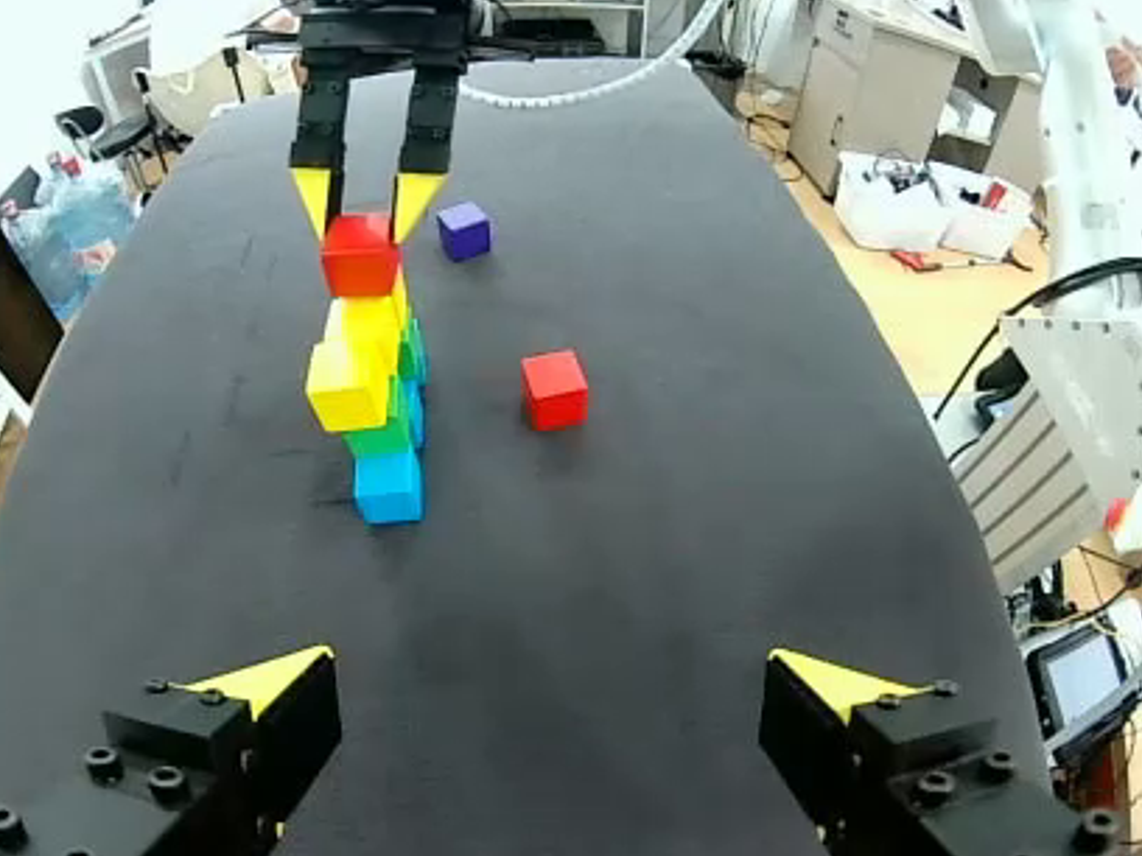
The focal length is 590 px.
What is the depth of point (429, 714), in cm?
25.3
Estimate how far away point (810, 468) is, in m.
0.328
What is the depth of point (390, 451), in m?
0.290
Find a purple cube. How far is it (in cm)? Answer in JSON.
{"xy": [460, 222], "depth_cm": 41.3}
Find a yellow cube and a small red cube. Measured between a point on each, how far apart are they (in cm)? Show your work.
Yellow cube: pixel (348, 395), depth: about 25.2 cm
Small red cube: pixel (555, 381), depth: about 32.6 cm
Gap in the image plane: about 9.4 cm
Depth gap = 32.6 - 25.2 = 7.4 cm
Total distance = sqrt(gap in the image plane^2 + depth gap^2) = sqrt(9.4^2 + 7.4^2) = 12.0 cm
